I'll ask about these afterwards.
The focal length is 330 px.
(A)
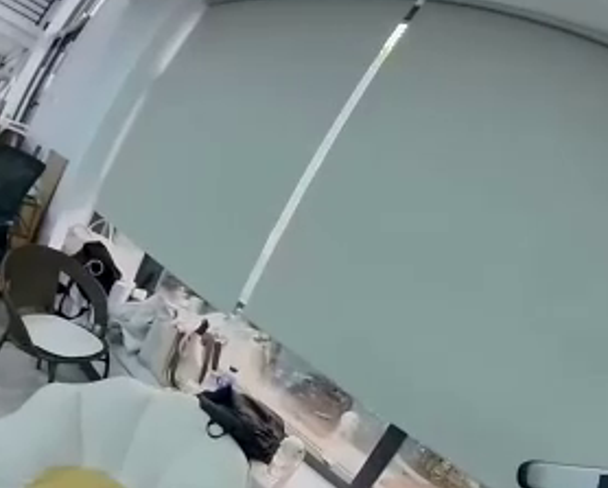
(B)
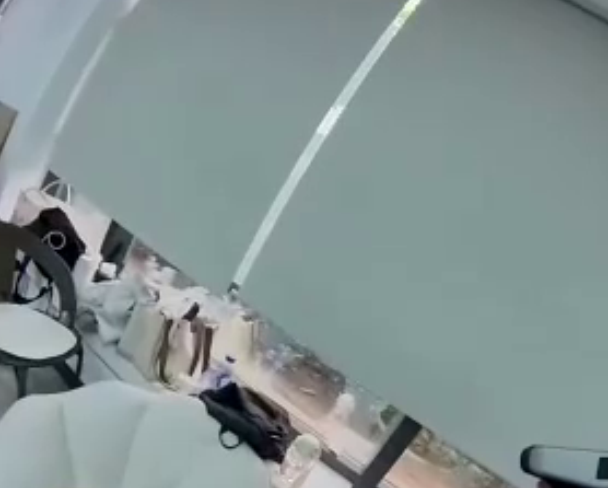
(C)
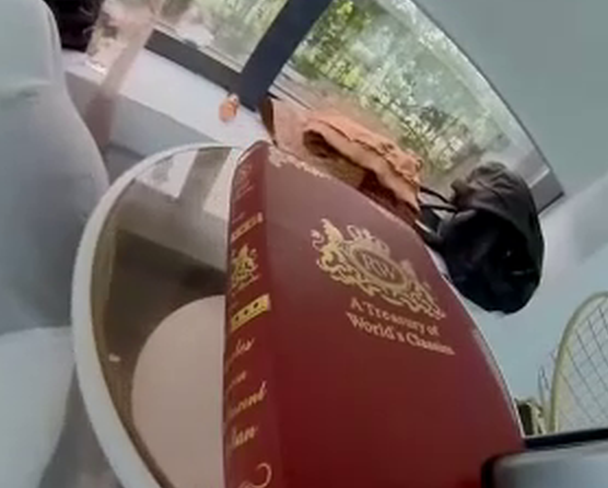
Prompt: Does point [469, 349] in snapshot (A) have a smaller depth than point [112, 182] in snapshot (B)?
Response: yes

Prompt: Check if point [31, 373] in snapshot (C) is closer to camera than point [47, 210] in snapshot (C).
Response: yes

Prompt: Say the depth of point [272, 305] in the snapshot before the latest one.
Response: 117.4 cm

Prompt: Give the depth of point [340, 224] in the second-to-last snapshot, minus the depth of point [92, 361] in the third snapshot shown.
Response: 100.3 cm

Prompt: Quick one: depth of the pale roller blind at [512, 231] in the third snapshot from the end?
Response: 98.5 cm

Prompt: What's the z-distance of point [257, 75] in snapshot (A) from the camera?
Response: 181.4 cm

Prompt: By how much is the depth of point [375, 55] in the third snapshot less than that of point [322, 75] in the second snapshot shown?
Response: 30.4 cm

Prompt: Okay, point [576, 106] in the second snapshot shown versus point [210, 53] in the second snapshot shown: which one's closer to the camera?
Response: point [576, 106] in the second snapshot shown

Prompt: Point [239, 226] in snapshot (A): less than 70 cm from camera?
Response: no

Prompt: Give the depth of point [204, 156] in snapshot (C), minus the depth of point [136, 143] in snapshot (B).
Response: -119.8 cm

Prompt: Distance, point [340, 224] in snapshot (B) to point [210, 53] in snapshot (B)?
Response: 107.4 cm

